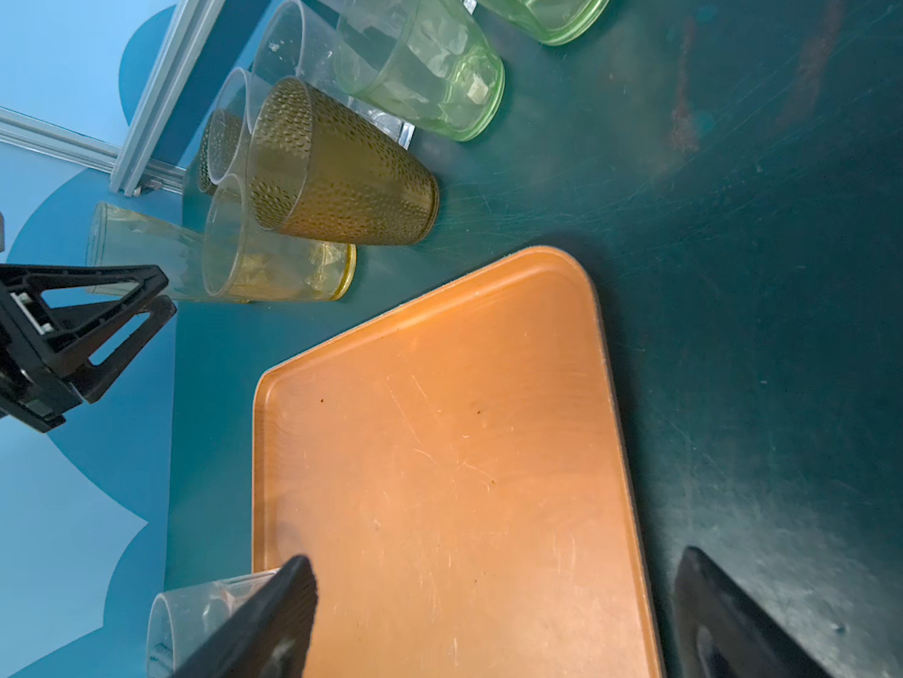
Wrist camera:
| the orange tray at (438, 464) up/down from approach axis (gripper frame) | down 9.2 cm |
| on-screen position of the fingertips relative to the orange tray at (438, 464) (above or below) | below |
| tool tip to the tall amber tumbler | 19.0 cm |
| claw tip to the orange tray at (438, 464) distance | 16.5 cm |
